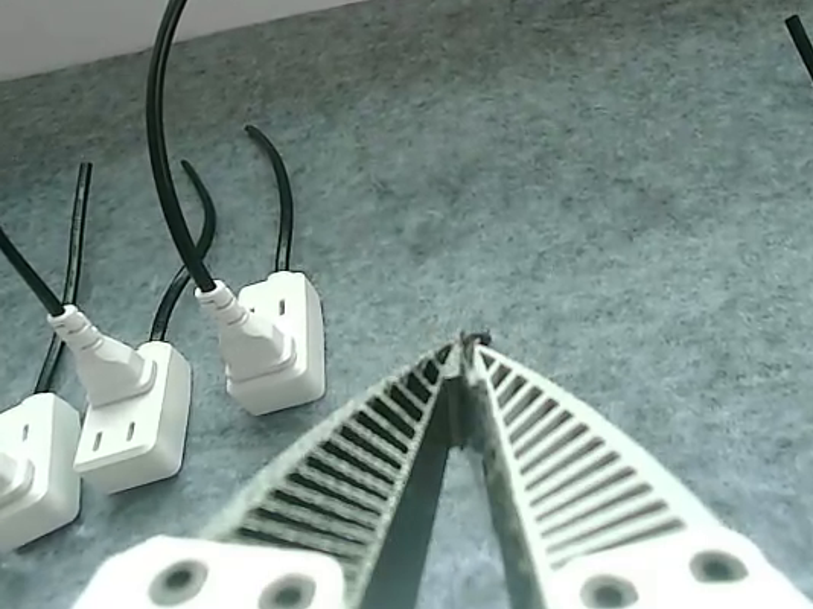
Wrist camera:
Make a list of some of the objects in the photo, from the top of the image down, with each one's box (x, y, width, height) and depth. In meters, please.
- white power plug: [196, 271, 130, 145], 0.228 m
- white power plug: [49, 306, 141, 187], 0.231 m
- white power socket: [75, 341, 115, 152], 0.229 m
- white power socket: [0, 393, 81, 158], 0.226 m

